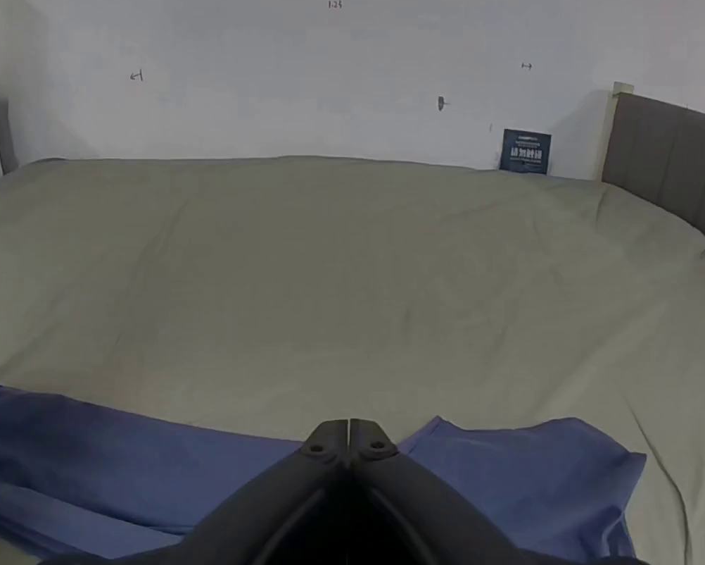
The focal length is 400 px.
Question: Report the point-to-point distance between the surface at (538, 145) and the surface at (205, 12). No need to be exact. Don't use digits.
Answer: One hundred fifteen centimetres

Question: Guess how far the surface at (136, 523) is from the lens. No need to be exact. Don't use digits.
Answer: Twenty-two centimetres

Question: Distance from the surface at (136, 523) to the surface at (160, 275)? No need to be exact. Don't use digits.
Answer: Thirty-seven centimetres

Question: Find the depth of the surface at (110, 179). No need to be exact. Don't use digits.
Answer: Ninety centimetres

